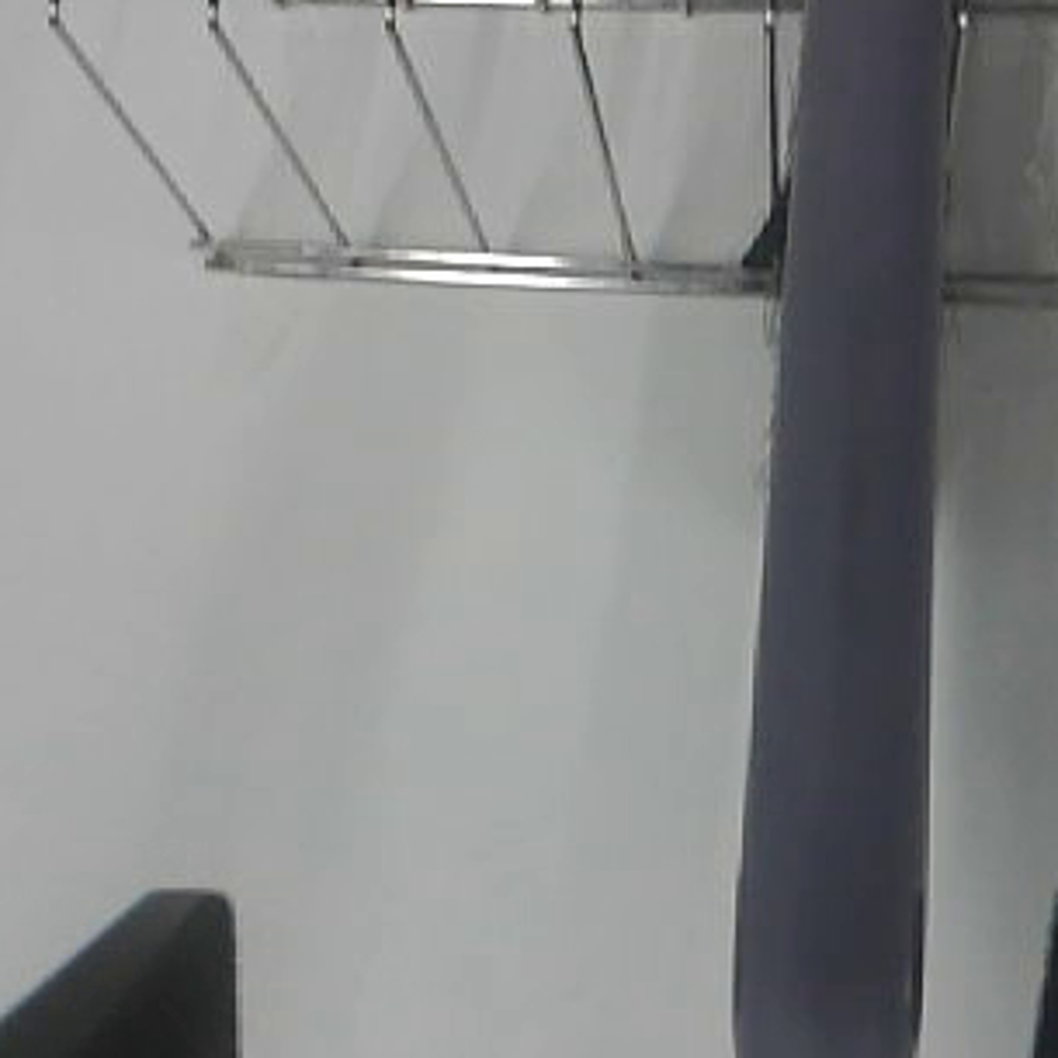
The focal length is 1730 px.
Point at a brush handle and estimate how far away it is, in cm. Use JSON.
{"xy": [827, 969], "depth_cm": 25.3}
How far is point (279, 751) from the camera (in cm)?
41.0
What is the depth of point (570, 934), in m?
0.390
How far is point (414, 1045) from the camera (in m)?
0.388
